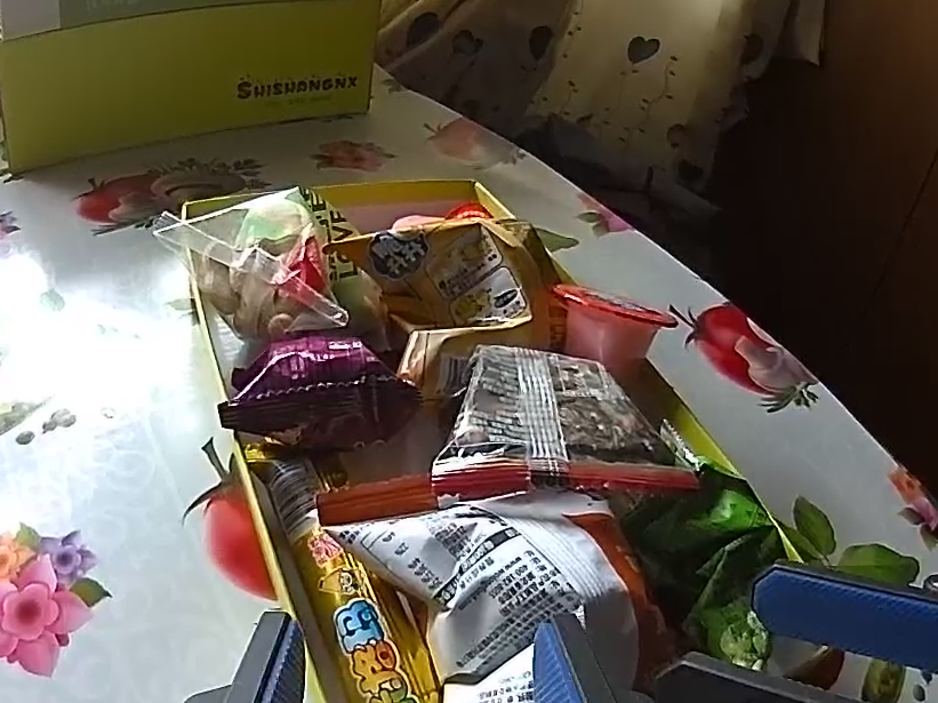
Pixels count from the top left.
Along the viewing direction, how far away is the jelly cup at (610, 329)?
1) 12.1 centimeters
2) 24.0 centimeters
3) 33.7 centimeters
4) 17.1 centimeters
2
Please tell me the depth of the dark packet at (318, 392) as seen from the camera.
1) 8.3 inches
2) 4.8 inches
1
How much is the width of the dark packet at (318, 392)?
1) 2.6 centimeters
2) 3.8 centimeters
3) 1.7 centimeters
2
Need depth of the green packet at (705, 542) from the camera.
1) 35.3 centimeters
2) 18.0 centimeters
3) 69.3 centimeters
2
